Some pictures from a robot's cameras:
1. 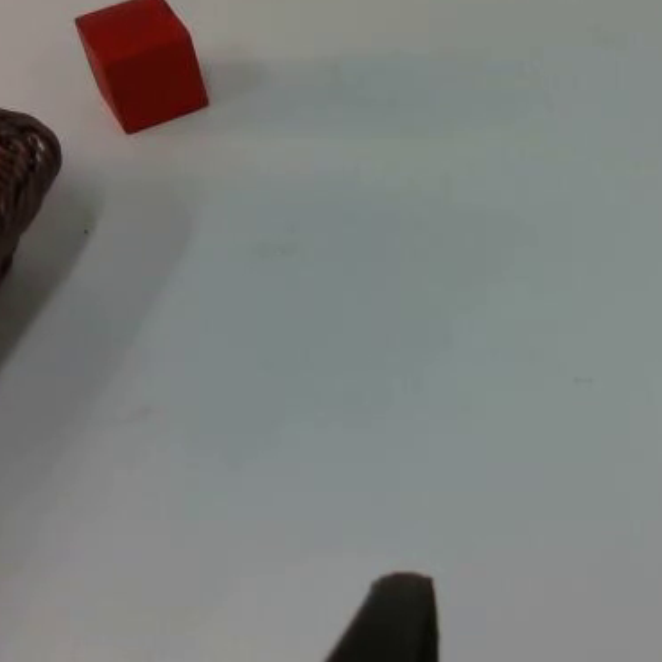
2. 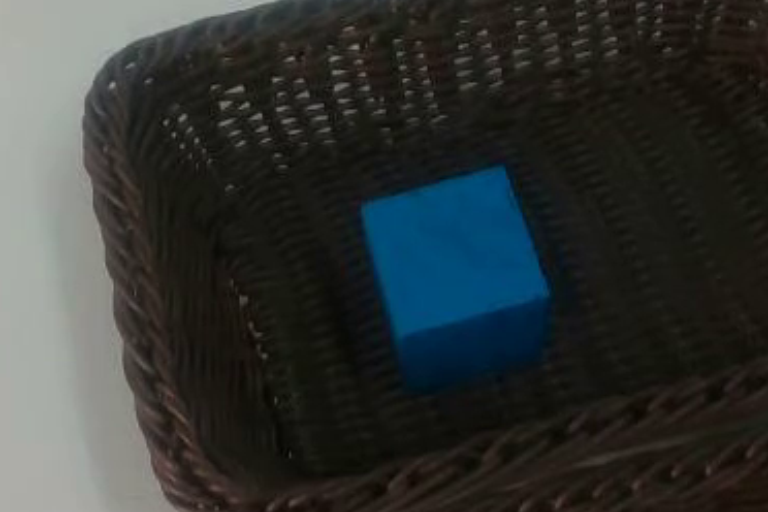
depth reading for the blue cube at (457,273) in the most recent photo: 396mm.
